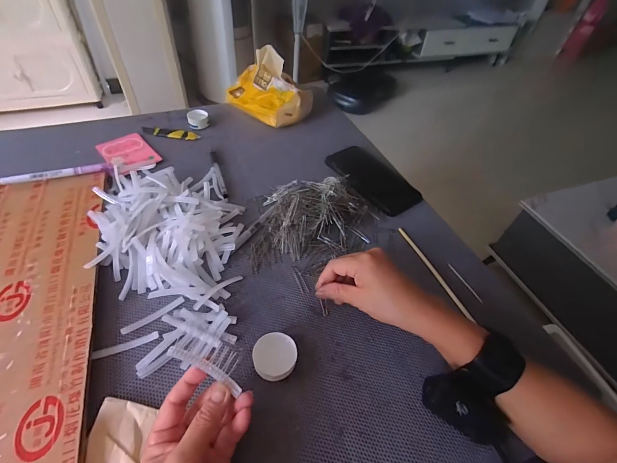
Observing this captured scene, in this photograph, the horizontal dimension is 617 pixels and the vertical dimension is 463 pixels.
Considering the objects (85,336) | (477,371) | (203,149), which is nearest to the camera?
(477,371)

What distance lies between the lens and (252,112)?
2.041 ft

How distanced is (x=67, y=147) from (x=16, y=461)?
478mm

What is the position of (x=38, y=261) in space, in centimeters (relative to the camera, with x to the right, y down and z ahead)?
(-31.3, 3.5, 36.6)

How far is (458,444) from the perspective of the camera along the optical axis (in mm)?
284

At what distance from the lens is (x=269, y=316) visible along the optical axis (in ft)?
1.182

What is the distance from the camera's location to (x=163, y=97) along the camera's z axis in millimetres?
1750

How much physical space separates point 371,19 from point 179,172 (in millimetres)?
2473

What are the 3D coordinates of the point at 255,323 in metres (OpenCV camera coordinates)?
(-0.059, 0.102, 0.352)

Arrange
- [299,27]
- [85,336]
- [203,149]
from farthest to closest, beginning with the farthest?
[299,27]
[203,149]
[85,336]

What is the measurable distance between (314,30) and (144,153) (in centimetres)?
227.8

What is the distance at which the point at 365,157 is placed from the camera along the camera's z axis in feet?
1.897

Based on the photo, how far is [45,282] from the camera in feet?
1.143

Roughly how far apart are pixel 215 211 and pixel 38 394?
251 millimetres

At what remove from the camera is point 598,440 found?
0.820 ft

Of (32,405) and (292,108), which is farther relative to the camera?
(292,108)

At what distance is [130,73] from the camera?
1.625 m

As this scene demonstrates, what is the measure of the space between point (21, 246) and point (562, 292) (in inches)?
57.22

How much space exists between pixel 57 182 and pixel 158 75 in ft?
4.968

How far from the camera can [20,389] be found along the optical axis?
0.280 metres

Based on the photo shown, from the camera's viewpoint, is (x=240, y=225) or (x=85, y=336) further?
(x=240, y=225)

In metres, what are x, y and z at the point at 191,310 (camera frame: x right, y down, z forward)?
(-0.128, 0.087, 0.345)
